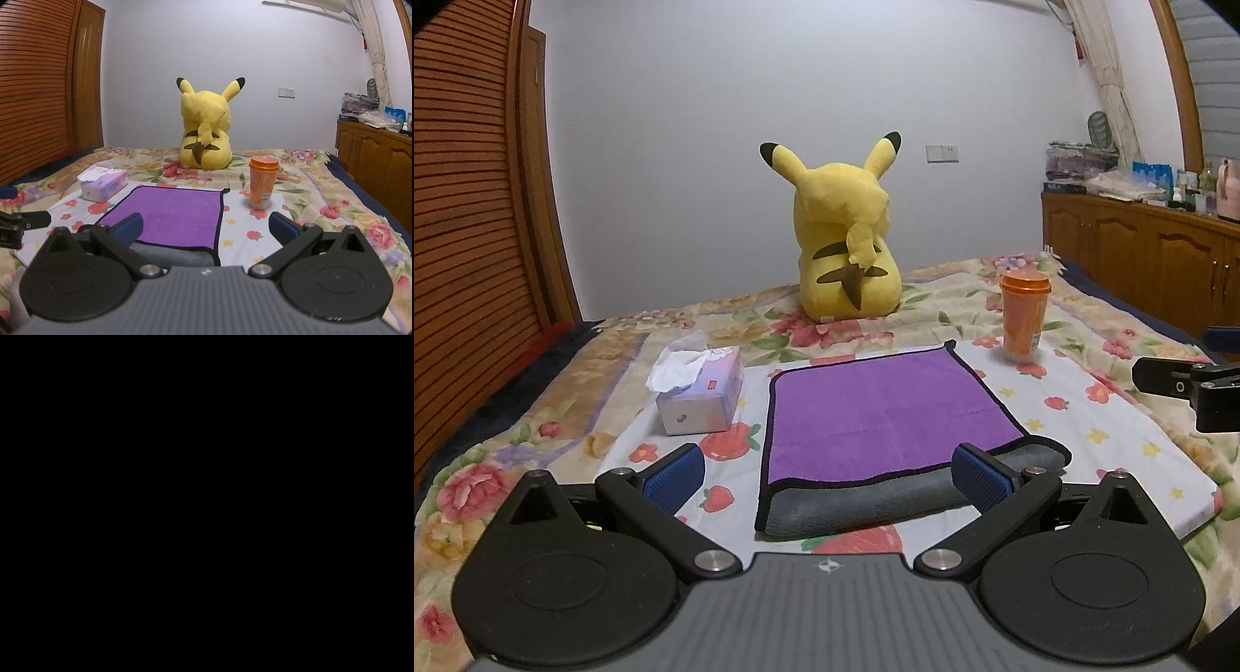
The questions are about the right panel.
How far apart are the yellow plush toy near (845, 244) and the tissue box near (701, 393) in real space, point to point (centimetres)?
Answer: roughly 49.0 cm
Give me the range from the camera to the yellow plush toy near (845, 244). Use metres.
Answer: 0.800 m.
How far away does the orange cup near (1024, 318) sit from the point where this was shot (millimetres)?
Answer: It's 518 mm away.
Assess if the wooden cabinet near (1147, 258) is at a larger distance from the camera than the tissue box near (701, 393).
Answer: yes
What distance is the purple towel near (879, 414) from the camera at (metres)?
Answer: Approximately 0.467 m.
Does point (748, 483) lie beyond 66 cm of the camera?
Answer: no
